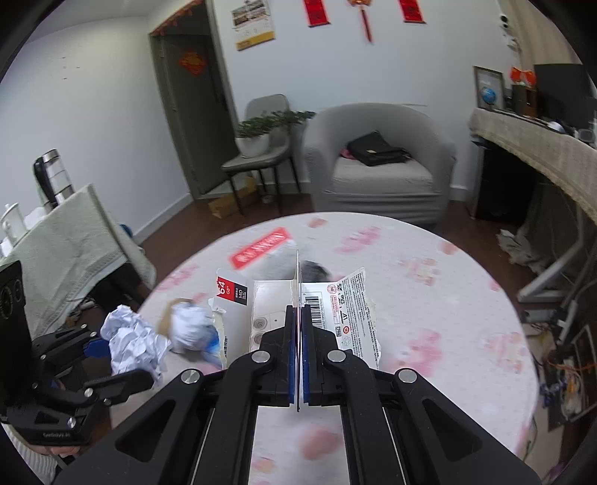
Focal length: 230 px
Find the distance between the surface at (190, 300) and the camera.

28.2 cm.

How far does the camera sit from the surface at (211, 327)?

20.7 cm.

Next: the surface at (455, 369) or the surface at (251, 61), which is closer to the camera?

The surface at (455, 369).

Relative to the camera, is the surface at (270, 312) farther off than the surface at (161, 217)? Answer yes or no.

No.

